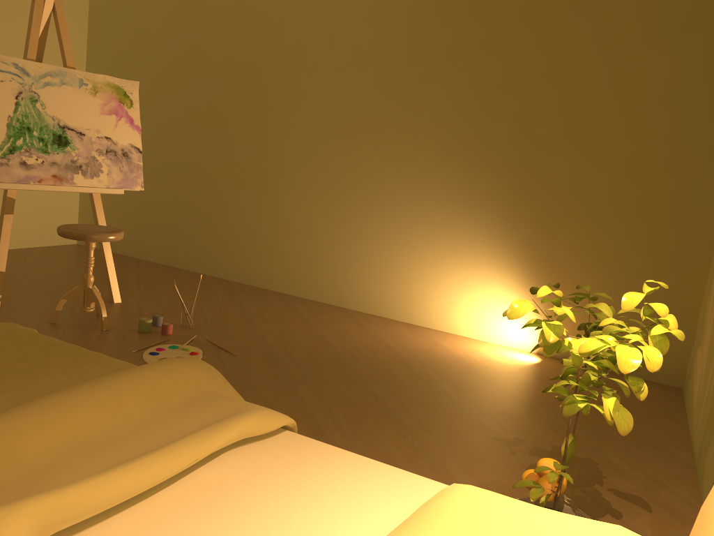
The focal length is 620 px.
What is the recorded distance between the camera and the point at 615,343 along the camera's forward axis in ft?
4.19

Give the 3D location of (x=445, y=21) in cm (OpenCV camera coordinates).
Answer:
(60, -167, 418)

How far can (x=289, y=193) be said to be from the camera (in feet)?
15.9

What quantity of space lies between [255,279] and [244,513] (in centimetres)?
387

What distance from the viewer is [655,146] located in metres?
3.73

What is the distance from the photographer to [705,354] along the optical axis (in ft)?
10.2

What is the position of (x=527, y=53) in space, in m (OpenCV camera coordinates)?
(1.10, -1.38, 3.98)

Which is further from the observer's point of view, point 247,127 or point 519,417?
point 247,127

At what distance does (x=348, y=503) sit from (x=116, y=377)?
27.1 inches

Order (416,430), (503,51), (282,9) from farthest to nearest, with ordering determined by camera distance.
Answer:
(282,9)
(503,51)
(416,430)

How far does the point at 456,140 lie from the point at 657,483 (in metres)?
2.52

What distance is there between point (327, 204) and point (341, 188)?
17cm

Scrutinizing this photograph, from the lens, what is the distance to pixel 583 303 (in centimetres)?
399

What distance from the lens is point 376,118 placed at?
447cm

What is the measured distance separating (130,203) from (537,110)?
141 inches

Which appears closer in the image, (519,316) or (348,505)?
(519,316)

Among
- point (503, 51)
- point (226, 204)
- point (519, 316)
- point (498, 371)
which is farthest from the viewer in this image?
point (226, 204)

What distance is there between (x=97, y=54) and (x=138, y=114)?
189 centimetres

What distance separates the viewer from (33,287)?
4161 millimetres

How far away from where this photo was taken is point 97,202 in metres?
3.94

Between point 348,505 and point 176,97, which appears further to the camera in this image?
point 176,97

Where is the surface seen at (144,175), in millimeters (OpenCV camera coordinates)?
(-1869, -813, 5443)

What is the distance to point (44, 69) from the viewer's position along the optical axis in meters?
3.64
